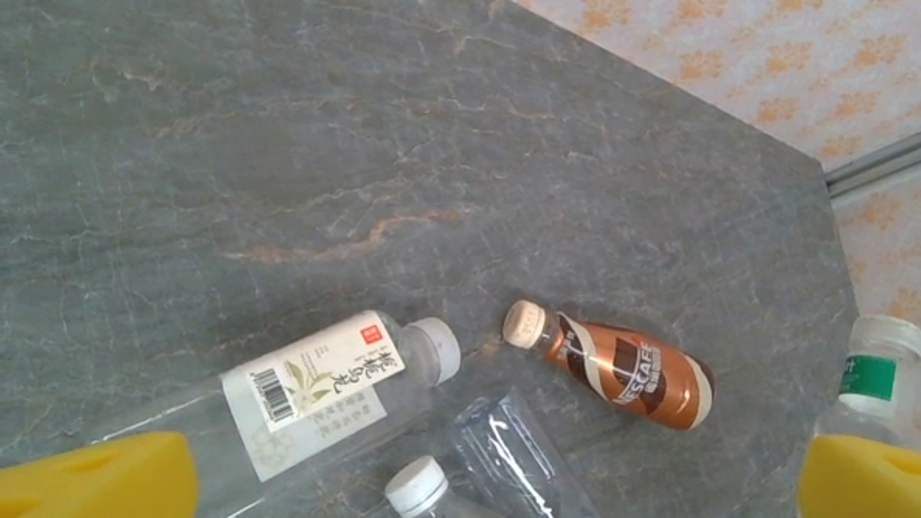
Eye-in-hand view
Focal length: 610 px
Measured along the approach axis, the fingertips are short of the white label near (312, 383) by 17 centimetres.
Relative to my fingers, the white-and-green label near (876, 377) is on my right.
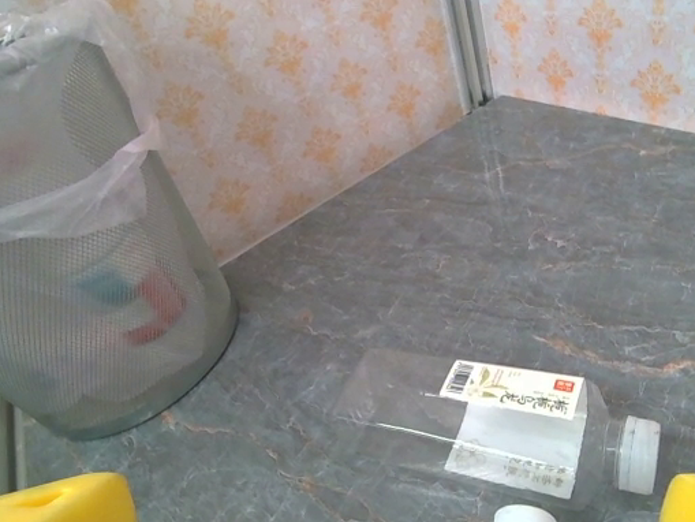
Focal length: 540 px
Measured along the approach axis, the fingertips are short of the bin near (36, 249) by 26 centimetres.
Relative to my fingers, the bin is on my left.
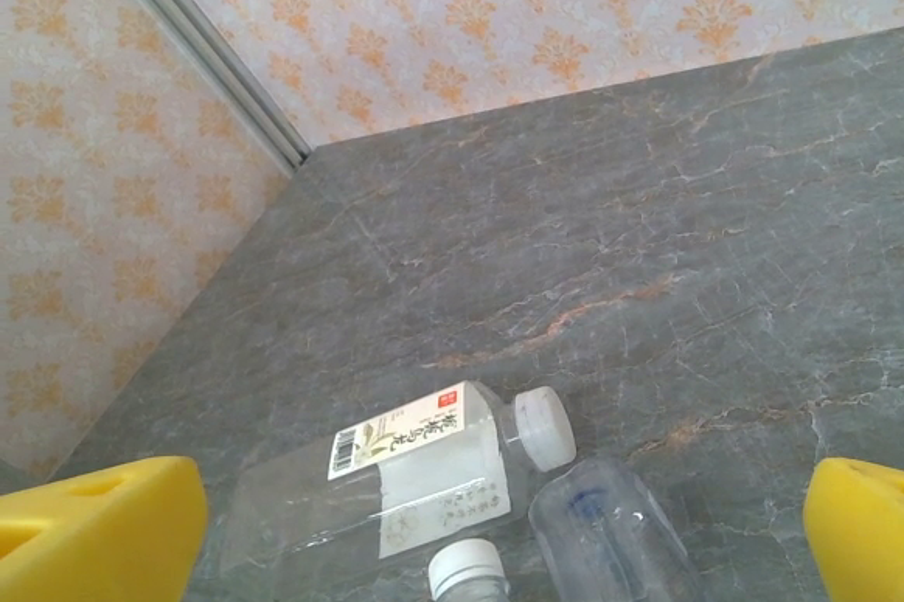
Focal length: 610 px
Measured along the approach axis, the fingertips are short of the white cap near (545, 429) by 16 centimetres.
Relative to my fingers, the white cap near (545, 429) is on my right.
